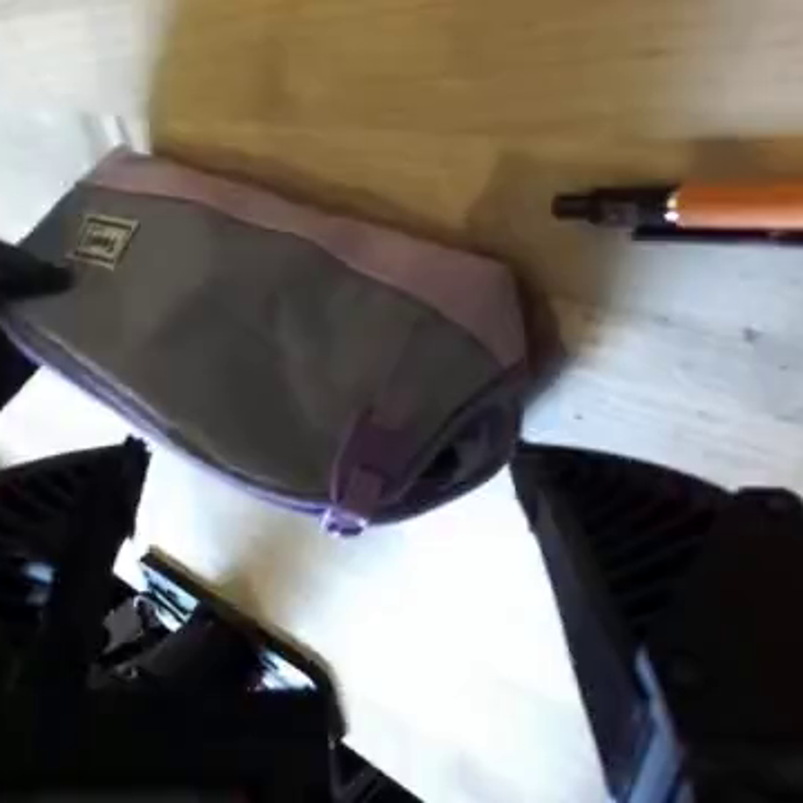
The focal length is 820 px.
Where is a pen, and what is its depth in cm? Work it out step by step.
Location: (779, 213)
Opposite edges: (788, 184), (789, 244)
Size in the image = sqrt((789 - 788)^2 + (244 - 184)^2) = 60 px
Actual size ≈ 1.4 cm
Depth = focal length * actual size / size in the image = 820 * 1.4 / 60 = 19.1 cm
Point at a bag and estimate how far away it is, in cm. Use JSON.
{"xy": [297, 337], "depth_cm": 24.7}
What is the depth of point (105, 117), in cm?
39.0
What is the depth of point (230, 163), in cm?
33.7
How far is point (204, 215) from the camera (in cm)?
29.7
